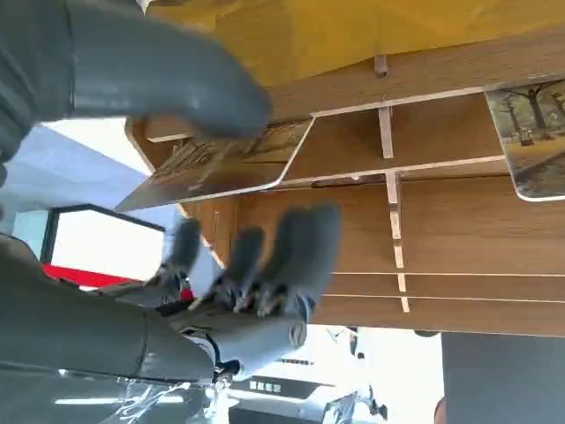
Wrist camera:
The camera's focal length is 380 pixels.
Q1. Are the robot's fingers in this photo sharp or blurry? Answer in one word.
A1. Blurry

Q2. How far is the card @ (213,162) from the spot at pixel (397,312)?
A2. 17.5 centimetres.

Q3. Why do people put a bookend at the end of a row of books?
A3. To stop the books falling over

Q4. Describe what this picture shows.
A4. A dark grey robot hand reaches near a wooden rack or shelf with flat picture cards on it, in a bright room with a screen in the background.

Q5. What distance is the spot at pixel (178,180) from the camera at?
A5. 12.1 centimetres.

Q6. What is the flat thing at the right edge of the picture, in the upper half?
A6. It is a card or placemat with rounded corners and a printed picture of trees.

Q7. What's the depth to the card @ (213,162)?
A7. 12.5 centimetres.

